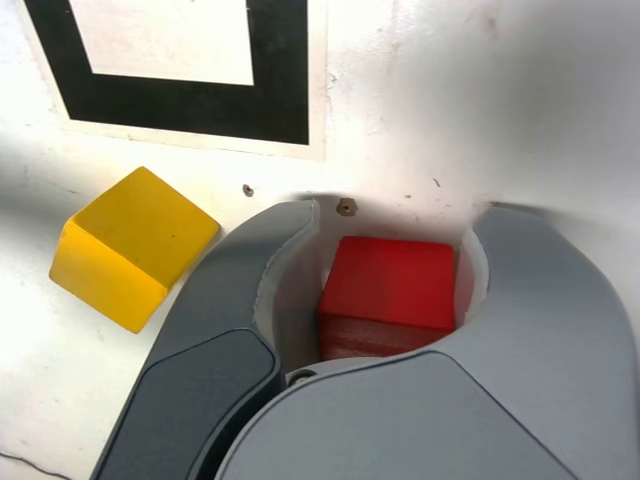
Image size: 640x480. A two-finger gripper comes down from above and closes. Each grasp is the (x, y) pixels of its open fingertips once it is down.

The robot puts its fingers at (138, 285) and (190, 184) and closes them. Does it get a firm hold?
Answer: Yes

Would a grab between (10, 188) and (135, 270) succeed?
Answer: No

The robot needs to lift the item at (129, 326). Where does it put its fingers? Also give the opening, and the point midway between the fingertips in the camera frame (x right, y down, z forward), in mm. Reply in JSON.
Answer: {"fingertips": [[86, 188], [214, 280]], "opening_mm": 64, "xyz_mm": [-69, -2, 164]}

